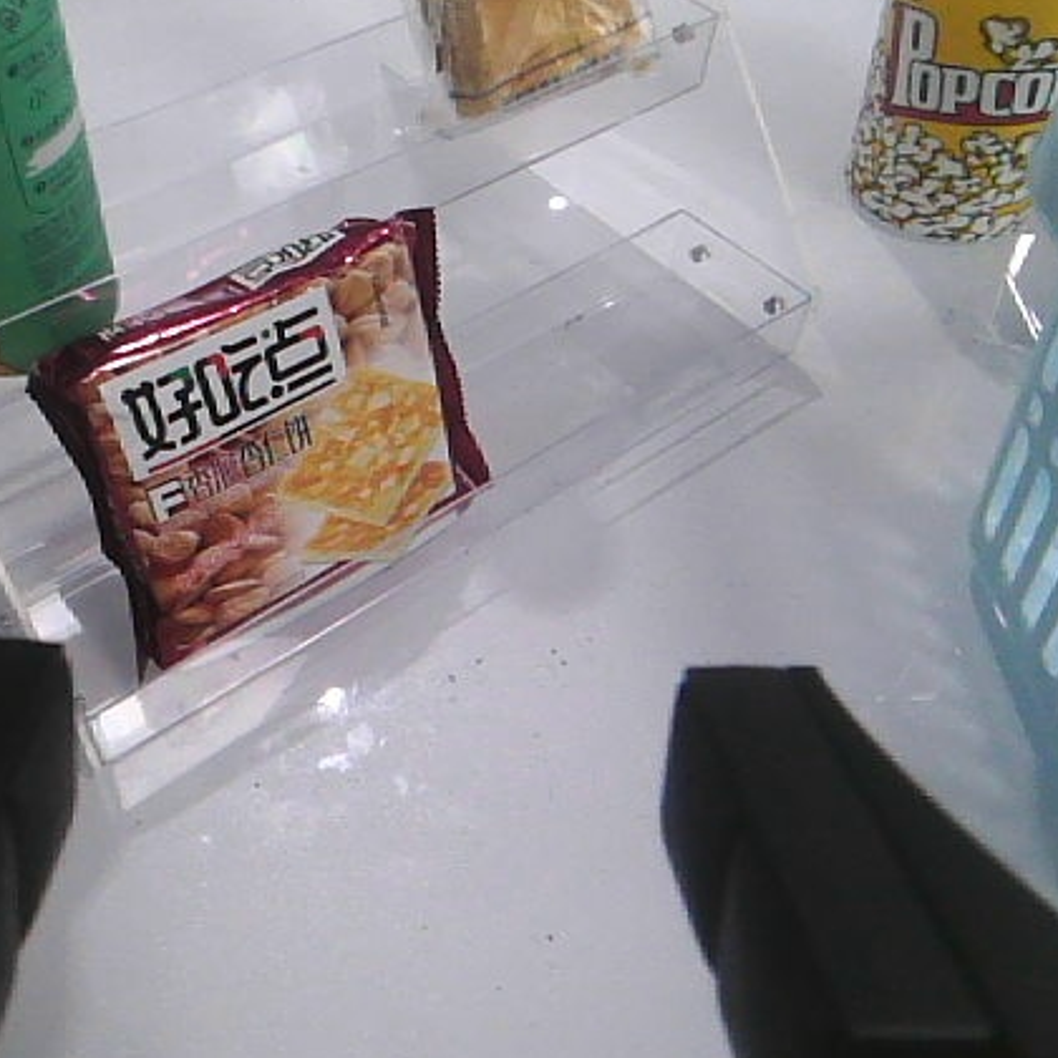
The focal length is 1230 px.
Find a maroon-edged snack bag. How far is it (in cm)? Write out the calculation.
Position in the image: (268, 432)
Endpoints: (97, 515), (449, 352)
Span in pixels = √((449 − 97)² + (515 − 352)²) = 388 px
Real span ≈ 13.6 cm
Distance = focal length × real span / span in pixels = 1230 × 13.6 / 388 = 43.1 cm
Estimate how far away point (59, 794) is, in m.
0.107
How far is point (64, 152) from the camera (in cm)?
35.9
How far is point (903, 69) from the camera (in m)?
0.553
